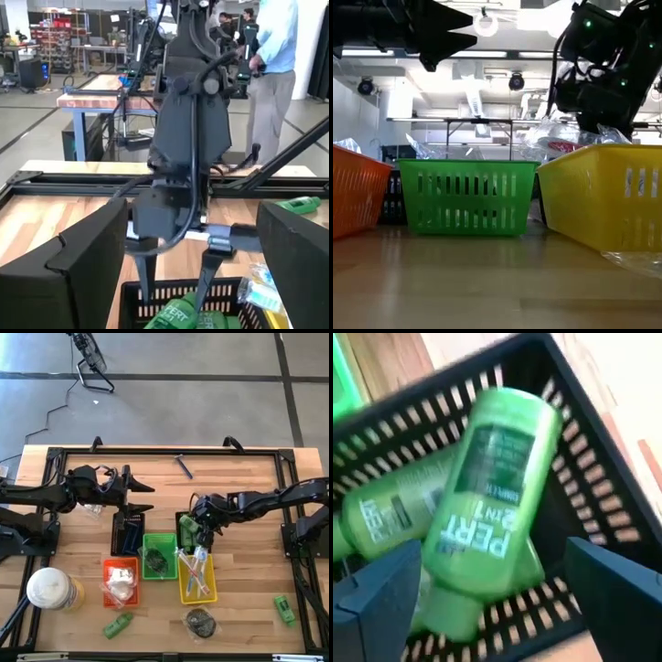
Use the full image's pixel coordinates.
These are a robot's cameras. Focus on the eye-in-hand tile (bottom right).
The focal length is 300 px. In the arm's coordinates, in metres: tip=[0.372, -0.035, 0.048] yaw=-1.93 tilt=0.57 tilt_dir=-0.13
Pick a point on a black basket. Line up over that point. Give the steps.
Black basket: at (602, 470)
Spot straight below the gripper: (499, 546)
Offset right in the picture ~ 0.041 m
Offset up in the picture ~ 0.030 m
Picture right, in the arm's axes = (cos(yaw), sin(yaw)) = (cos(-1.93), sin(-1.93)) = (-0.352, -0.936)
Picture up, in the arm's axes = (-sin(yaw), cos(yaw)) = (0.936, -0.352)
Move = offset right * picture right + offset up * picture up = 0.041 * (-0.352, -0.936) + 0.030 * (0.936, -0.352) = (0.014, -0.049) m
Target = tip + move = (0.372, -0.035) + (0.014, -0.049) = (0.386, -0.084) m
Length of the move = sqrt(0.014**2 + (-0.049)**2) = 0.051 m
Lined up already (within 0.02 m)? 0.051 >= 0.02, so no
